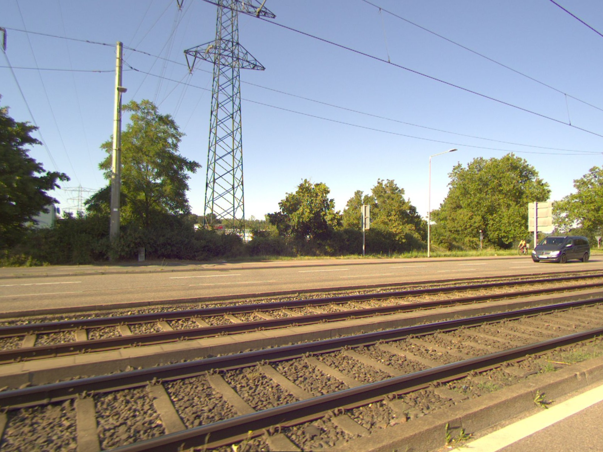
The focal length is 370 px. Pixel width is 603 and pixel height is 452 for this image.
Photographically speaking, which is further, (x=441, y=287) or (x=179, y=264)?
(x=179, y=264)

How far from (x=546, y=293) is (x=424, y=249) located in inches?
961

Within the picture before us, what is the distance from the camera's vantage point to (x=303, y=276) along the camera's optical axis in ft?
44.5

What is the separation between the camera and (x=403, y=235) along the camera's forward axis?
36278 millimetres

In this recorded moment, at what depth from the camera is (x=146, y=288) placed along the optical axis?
10012 millimetres

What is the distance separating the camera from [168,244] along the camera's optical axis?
20.8 meters

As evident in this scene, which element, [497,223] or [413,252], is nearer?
[413,252]

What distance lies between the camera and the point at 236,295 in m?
8.74

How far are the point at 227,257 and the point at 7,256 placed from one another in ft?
35.2

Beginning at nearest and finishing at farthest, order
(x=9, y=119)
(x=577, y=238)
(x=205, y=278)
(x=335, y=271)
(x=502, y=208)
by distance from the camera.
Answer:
(x=205, y=278), (x=335, y=271), (x=9, y=119), (x=577, y=238), (x=502, y=208)

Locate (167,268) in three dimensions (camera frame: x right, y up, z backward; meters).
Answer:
(-6.40, -1.96, -17.38)

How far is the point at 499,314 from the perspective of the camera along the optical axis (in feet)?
24.8

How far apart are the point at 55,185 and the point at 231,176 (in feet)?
122

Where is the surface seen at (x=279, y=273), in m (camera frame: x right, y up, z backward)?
(-0.91, -1.84, -14.87)

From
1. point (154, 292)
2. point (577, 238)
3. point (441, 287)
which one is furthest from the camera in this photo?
point (577, 238)

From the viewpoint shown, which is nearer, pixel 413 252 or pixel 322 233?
pixel 322 233

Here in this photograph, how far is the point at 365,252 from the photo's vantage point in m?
29.1

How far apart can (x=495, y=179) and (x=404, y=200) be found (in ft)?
92.7

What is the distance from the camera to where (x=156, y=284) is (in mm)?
11027

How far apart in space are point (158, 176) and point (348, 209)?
26925 millimetres

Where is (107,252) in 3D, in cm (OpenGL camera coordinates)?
(-1007, -131, -1884)

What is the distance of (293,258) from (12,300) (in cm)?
1613

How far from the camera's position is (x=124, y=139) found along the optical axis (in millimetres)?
21693
